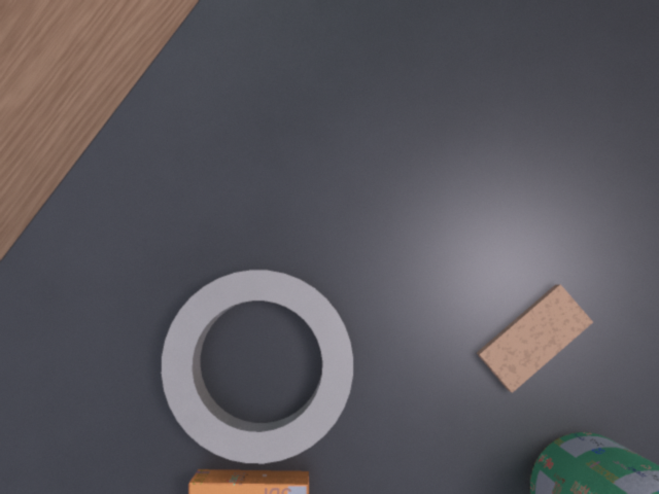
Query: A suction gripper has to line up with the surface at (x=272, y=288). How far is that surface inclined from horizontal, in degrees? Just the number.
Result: 0
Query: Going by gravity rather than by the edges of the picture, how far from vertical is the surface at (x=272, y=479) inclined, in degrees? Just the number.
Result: 0
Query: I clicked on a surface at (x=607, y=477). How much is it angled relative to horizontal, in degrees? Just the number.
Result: 90
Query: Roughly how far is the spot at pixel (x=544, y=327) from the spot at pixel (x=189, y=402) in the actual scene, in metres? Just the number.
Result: 0.216
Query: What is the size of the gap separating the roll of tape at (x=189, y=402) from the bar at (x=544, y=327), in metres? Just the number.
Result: 0.077
